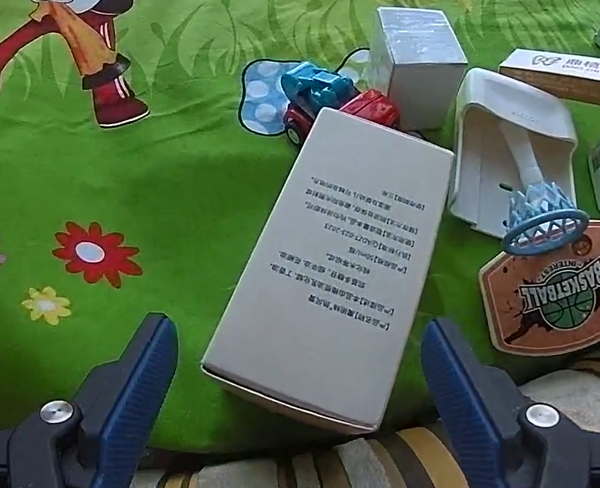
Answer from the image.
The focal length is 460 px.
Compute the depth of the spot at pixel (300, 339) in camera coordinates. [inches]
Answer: 4.8 inches.
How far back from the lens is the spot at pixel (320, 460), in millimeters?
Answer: 149 millimeters.
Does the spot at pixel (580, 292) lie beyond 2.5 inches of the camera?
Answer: Yes.
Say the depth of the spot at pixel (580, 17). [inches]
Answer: 10.7 inches.
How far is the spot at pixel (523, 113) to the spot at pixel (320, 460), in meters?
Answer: 0.174 meters.
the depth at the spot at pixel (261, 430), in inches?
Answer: 6.3 inches.
